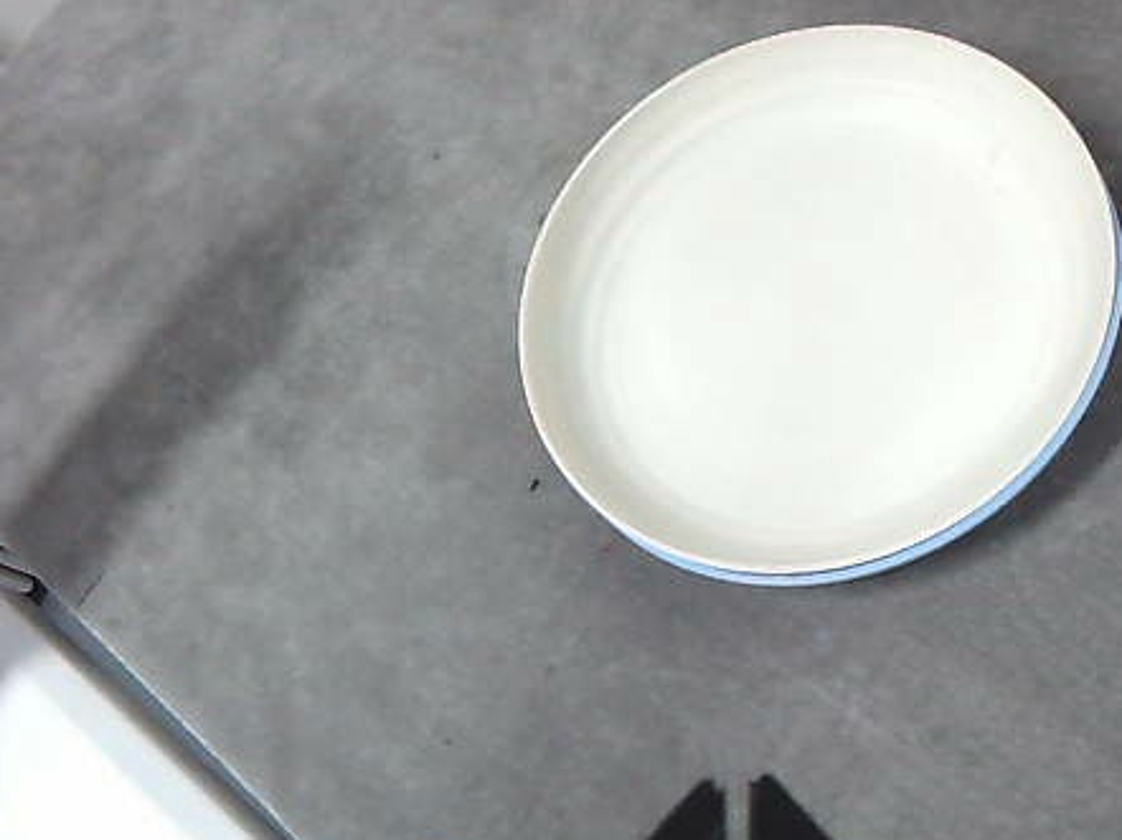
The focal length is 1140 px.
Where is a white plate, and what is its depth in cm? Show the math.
Pixel: (818, 288)
Opposite edges: (582, 496), (1062, 112)
Span in pixels = √((1062 − 582)² + (496 − 112)²) = 615 px
Actual span ≈ 20.0 cm
Distance from the camera = focal length × actual span / span in pixels = 1140 × 20.0 / 615 = 37.1 cm
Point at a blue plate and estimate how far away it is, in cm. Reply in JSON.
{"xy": [1064, 420], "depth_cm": 34.2}
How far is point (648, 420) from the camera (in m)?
0.411
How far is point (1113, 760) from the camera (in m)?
0.325
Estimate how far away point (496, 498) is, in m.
0.435
